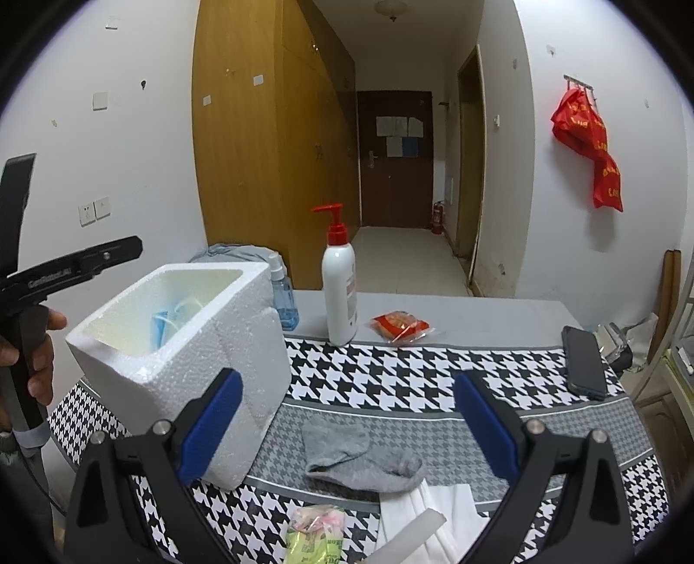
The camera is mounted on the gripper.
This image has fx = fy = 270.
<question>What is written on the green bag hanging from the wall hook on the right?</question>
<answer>The bag hanging on the right wall is red, not green, and its writing is too small to read.</answer>
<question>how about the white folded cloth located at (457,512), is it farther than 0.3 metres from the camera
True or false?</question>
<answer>false</answer>
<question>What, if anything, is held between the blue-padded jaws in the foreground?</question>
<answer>Nothing; the jaws are open</answer>
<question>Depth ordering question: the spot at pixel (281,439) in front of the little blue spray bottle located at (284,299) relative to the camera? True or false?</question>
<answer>true</answer>
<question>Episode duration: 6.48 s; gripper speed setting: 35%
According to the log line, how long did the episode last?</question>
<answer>6.48 s</answer>
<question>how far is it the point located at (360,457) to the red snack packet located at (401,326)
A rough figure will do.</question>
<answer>0.21 metres</answer>
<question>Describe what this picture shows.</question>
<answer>A robot gripper with blue pads reaches over a table with a black-and-white patterned cloth, holding a white foam box, bottles, packets, cloths and a phone-like black object, with a hallway and a dark door behind.</answer>
